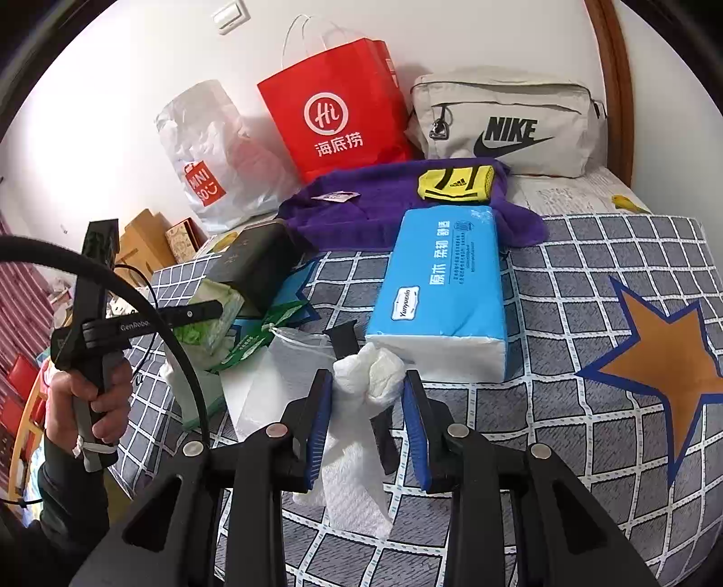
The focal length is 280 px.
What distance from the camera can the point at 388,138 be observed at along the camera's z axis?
1.365 feet

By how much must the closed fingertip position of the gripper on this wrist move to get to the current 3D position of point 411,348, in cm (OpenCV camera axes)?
(2.6, -1.1, 3.9)

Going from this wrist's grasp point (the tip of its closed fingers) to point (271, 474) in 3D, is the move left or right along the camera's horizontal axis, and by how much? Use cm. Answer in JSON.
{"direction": "left", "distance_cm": 2.5}

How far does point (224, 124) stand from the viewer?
389 mm

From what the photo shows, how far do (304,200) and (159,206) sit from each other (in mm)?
784

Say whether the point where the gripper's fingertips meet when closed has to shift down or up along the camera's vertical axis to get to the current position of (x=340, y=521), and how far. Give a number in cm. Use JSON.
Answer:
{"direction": "down", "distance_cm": 5.7}

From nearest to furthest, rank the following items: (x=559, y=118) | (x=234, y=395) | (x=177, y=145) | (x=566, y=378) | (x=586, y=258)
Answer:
1. (x=566, y=378)
2. (x=234, y=395)
3. (x=586, y=258)
4. (x=559, y=118)
5. (x=177, y=145)

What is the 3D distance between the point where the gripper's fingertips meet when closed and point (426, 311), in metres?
0.062

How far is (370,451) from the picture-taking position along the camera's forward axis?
4.45 inches

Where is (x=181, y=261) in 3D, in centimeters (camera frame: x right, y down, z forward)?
(-71.4, -17.5, 88.7)

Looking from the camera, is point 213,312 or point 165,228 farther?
point 165,228

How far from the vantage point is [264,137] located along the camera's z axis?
57.2 centimetres

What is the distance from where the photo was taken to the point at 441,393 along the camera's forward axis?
18.4 cm

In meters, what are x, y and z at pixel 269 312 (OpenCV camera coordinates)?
(-0.115, 0.006, 0.312)

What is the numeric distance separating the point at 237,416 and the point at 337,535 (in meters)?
0.109

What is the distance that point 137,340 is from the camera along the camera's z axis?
371 mm

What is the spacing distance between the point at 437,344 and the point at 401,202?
0.285 m

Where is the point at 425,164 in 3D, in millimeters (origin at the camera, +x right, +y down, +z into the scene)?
(97, -238, 413)

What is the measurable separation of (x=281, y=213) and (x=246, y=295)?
20.0cm

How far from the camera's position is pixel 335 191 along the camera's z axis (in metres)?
0.487

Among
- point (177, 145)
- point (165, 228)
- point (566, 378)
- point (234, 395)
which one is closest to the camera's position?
point (566, 378)

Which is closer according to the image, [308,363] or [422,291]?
[422,291]

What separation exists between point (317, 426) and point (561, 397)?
16.0cm

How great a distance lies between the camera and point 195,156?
1.336ft

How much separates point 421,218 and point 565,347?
0.167 m

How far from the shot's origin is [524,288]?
0.720ft

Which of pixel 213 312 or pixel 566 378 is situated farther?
pixel 213 312
